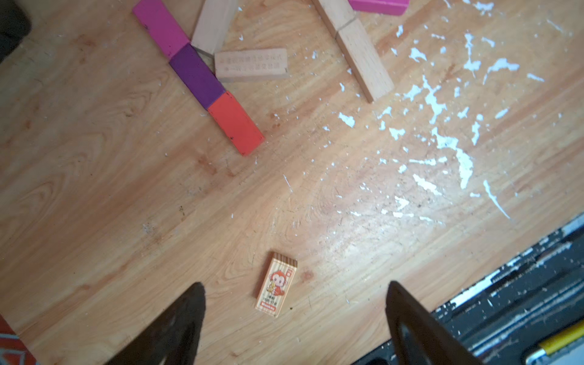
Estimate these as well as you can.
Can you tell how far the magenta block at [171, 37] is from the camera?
211 mm

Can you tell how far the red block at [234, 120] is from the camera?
215 mm

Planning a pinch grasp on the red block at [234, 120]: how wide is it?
30 mm

